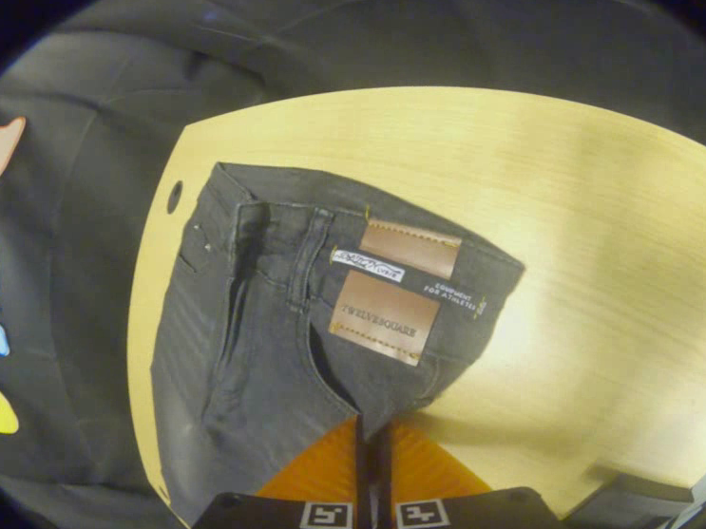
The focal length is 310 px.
**Question:** distance from camera to the spot at pixel x=318, y=82? A rough figure will do. Reply in plain English.
**Answer:** The spot at pixel x=318, y=82 sits about 54 centimeters away.

**Question:** camera to the waist at x=369, y=229 distance pls
A rough figure will do. Reply in plain English.
**Answer:** Looks like 16 centimeters.

**Question:** What's the camera depth reading for the spot at pixel x=139, y=415? A rough figure will do. Reply in plain English.
**Answer:** I'd estimate 49 centimeters.

**Question:** From this vantage point, how far off is the spot at pixel x=362, y=361? A rough figure will do. Reply in plain English.
**Answer:** Around 14 centimeters.

